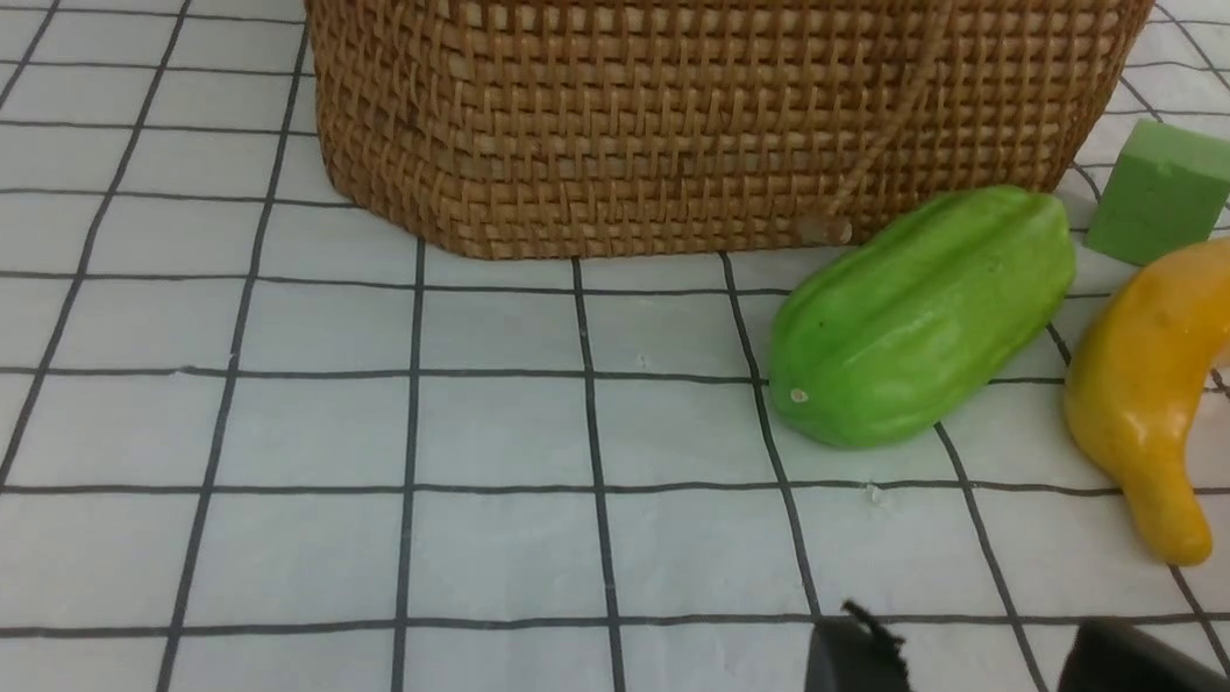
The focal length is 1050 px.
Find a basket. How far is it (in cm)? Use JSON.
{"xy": [552, 129], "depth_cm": 29.8}
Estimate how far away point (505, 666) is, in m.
0.228
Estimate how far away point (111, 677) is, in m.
0.219
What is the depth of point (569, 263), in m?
0.331
